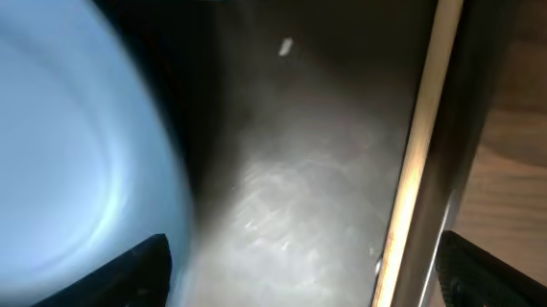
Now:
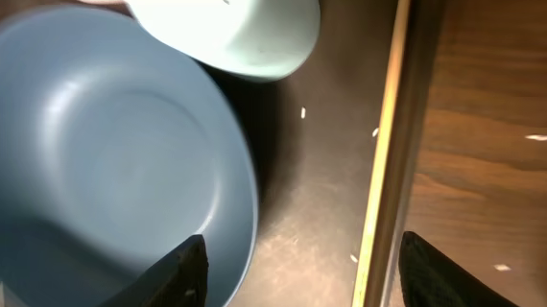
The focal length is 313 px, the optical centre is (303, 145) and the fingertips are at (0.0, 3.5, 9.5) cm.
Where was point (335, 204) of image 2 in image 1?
[343, 192]
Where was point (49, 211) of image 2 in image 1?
out of view
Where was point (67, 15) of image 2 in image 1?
out of view
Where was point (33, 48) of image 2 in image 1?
out of view
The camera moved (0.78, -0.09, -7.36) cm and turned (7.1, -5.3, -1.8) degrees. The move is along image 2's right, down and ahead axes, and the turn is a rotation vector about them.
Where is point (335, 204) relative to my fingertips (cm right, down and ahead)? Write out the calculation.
In image 1: (343, 192)
Lens distortion: small
With the camera's turn undone = (343, 192) rotated by (-7.1, 5.3, 1.8) degrees = (372, 236)
Parallax in x = 372 − 335 = 37 px
Pixels from centre = 372 − 303 = 69 px
Depth = (focal length × move right − pixels from centre × move ahead) ÷ parallax = (313 × 0.78 − 69 × (-7.36)) ÷ 37 = (244.14 − (-507.84)) ÷ 37 = 751.98 ÷ 37 = 20.3 cm
Right of the camera = (x − centre x) × depth ÷ focal length = (335 − 303) × 20.3 ÷ 313 = 2.1 cm
Down from the camera = (y − centre y) × depth ÷ focal length = (204 − 145) × 20.3 ÷ 313 = 3.8 cm
From the fingertips = (right, down, depth) − fingertips = (2.1, 3.8, 20.3) − (0.0, 3.5, 9.5) = (2.1, 0.3, 10.8) cm
Would the fingertips close on that exact spot? no
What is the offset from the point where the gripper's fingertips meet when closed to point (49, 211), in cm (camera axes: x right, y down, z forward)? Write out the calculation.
In image 1: out of view, so can't triangulate
Depth by eye ≈ 23.3 cm
Right of the camera ≈ -19.2 cm
Down from the camera ≈ 5.0 cm
From the fingertips = (right, down, depth) − fingertips = (-19.2, 5.0, 23.3) − (0.0, 3.5, 9.5) = (-19.2, 1.5, 13.8) cm
Would the fingertips close on that exact spot? no
